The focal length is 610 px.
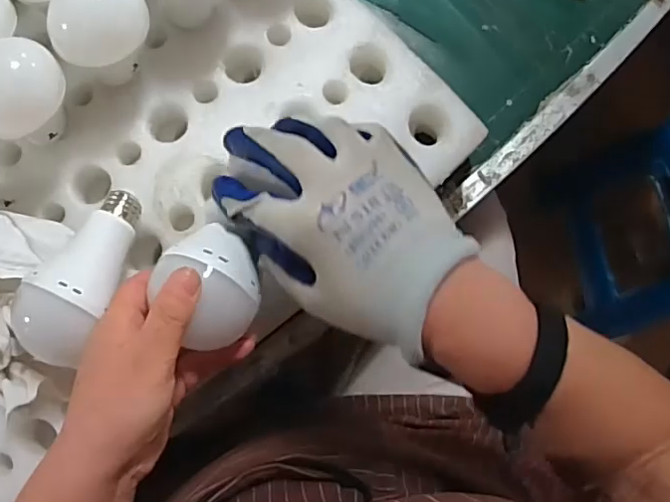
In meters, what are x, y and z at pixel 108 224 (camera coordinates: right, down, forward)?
(-0.141, -0.016, 0.363)

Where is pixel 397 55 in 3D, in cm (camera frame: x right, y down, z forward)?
(5.0, -14.0, 43.1)

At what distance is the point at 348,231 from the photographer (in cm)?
29.7

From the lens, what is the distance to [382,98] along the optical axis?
16.70 inches

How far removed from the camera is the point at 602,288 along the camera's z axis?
1.104 meters

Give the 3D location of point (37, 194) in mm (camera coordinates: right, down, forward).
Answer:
(-209, -39, 395)

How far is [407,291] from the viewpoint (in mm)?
297

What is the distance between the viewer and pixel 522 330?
30.7 cm

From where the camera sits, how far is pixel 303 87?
0.421m

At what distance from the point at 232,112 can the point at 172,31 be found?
79mm

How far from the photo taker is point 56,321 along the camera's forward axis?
12.90 inches

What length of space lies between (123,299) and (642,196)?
1032 millimetres

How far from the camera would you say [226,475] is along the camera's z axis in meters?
0.388

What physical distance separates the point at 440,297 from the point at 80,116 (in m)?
0.285

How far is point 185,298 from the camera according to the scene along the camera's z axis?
312mm
